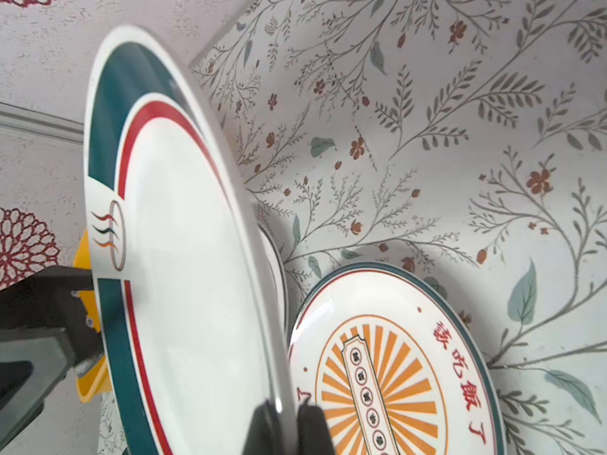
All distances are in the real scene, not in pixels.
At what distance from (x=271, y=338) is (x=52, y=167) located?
89.7 centimetres

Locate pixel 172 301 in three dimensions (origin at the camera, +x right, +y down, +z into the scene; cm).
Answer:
(-5.3, 2.7, 17.5)

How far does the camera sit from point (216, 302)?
147 mm

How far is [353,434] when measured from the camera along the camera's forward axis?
32.3cm

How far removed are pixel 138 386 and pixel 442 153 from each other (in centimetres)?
22.3

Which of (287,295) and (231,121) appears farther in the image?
(231,121)

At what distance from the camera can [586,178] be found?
0.226 metres

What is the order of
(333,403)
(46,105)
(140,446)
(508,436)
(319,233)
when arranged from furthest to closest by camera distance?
1. (46,105)
2. (319,233)
3. (333,403)
4. (508,436)
5. (140,446)

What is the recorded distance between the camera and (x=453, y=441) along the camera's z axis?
0.265 m

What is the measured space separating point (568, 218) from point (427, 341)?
10.7cm

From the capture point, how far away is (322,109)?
387mm

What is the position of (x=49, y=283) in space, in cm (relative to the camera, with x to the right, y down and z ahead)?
(-15.4, 3.1, 26.1)

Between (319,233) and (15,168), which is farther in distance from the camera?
(15,168)

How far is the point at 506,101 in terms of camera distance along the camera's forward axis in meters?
0.260

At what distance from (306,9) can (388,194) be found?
0.217 metres

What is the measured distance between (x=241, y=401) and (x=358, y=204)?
22.5cm

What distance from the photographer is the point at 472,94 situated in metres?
0.277

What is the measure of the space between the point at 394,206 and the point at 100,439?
659 millimetres

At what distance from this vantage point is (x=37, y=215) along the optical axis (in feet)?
2.603

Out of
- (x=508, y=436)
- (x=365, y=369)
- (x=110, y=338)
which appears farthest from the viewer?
(x=365, y=369)

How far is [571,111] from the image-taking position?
0.763 feet

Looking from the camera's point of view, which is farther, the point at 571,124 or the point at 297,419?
the point at 571,124

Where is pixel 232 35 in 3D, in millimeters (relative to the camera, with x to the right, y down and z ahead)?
(-92, -232, 534)
